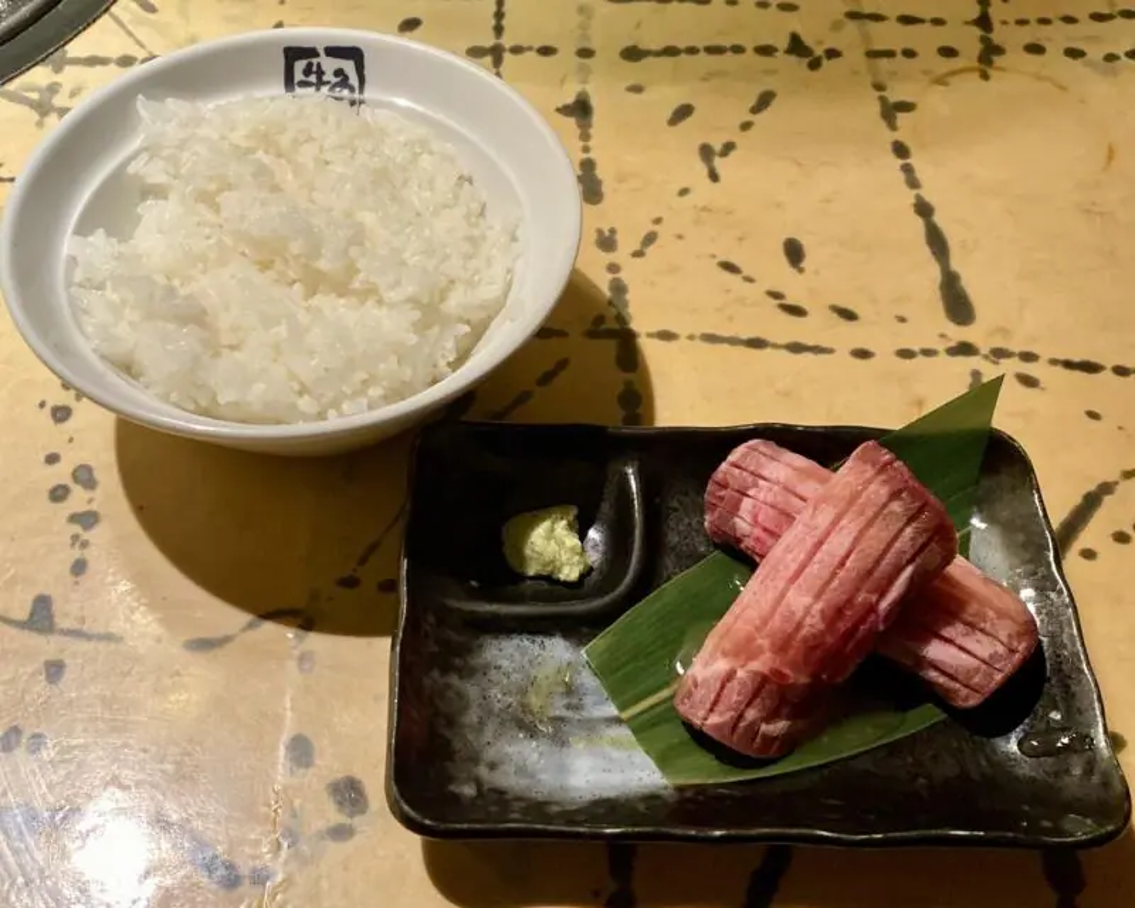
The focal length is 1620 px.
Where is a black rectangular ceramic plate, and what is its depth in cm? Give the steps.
Position in the image: (643, 531)
Edge pixels: (405, 605), (1108, 741)
Size in the image = √((1108 − 405)² + (741 − 605)²) = 716 px
True size ≈ 19.0 cm
Depth = focal length × true size ÷ size in the image = 1620 × 19.0 ÷ 716 = 43.0 cm
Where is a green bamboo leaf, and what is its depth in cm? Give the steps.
Position in the image: (718, 583)
Edge pixels: (639, 745), (1002, 379)
Size in the image = √((1002 − 639)² + (745 − 379)²) = 515 px
True size ≈ 14.0 cm
Depth = focal length × true size ÷ size in the image = 1620 × 14.0 ÷ 515 = 44.0 cm
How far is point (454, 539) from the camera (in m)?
0.452
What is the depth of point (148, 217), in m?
0.469
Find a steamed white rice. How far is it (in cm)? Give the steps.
Position in the image: (294, 261)
Edge pixels: (73, 274), (515, 244)
Size in the image = √((515 − 73)² + (274 − 244)²) = 443 px
True size ≈ 12.4 cm
Depth = focal length × true size ÷ size in the image = 1620 × 12.4 ÷ 443 = 45.3 cm
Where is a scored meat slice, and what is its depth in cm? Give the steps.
Position in the image: (929, 624)
Edge pixels: (720, 468), (1015, 670)
Size in the image = √((1015 − 720)² + (670 − 468)²) = 358 px
True size ≈ 9.3 cm
Depth = focal length × true size ÷ size in the image = 1620 × 9.3 ÷ 358 = 42.1 cm
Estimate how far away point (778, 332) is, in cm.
51.7
